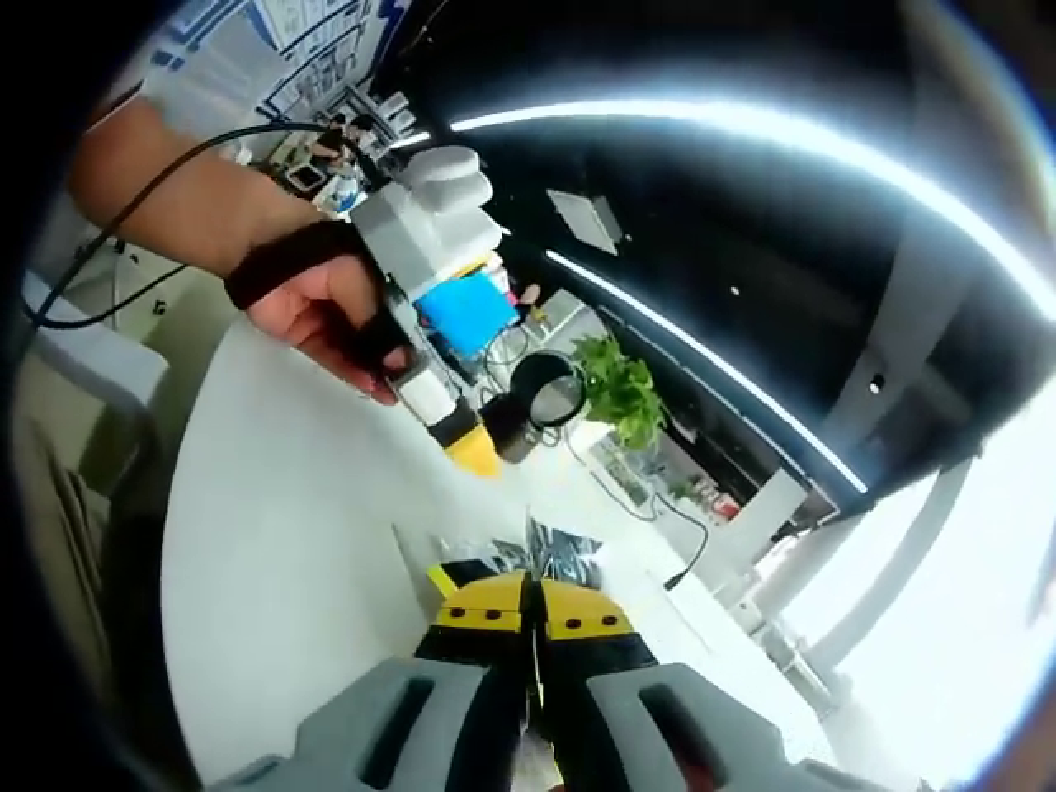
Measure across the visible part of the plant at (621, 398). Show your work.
Real size ≈ 31.9 cm
Opposite edges: (607, 337), (634, 448)
Size in the image = sqrt((634 - 607)^2 + (448 - 337)^2) = 114 px
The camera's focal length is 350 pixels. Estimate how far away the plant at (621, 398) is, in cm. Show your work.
Depth = focal length * real size / size in the image = 350 * 31.9 / 114 = 97.9 cm
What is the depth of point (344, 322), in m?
0.174
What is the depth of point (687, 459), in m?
5.151
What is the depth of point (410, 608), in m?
0.122
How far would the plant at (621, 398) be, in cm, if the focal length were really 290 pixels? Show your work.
Depth = focal length * real size / size in the image = 290 * 31.9 / 114 = 81.1 cm
